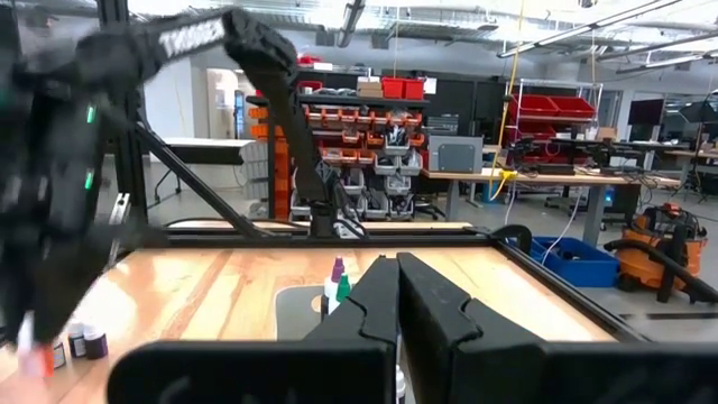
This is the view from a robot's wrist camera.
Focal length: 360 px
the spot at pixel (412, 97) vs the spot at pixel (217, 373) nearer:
the spot at pixel (217, 373)
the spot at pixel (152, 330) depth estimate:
43.8 centimeters
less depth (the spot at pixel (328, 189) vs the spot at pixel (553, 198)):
the spot at pixel (328, 189)
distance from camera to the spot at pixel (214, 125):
430.9 centimeters
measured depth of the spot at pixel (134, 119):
63.3 centimeters
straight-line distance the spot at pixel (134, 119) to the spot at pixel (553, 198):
445.4 centimeters
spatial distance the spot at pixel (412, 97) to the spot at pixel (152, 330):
209.4 centimeters
